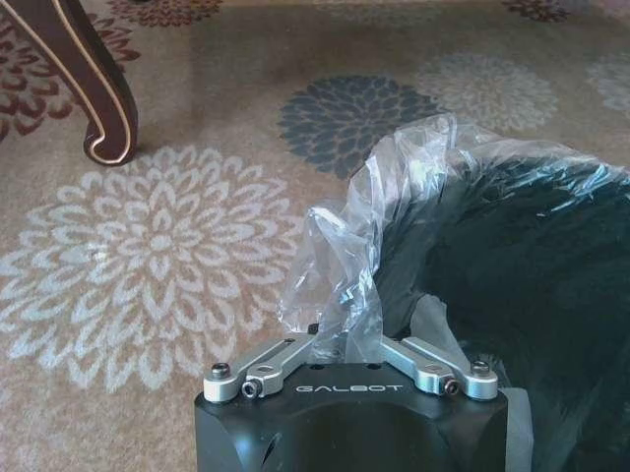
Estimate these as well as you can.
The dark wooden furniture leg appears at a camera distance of 0.51 metres.
